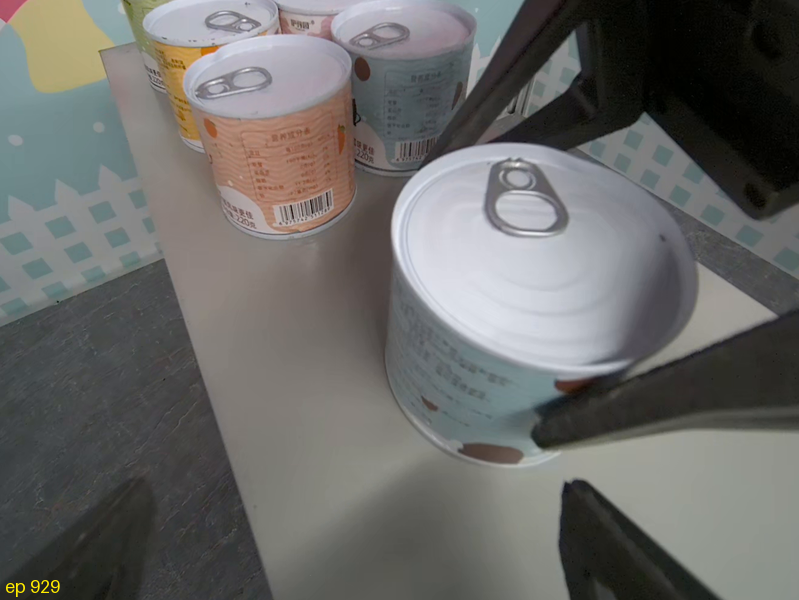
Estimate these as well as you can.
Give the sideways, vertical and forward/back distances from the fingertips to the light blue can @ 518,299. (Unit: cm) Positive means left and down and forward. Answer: (-4.1, -3.8, +2.4)
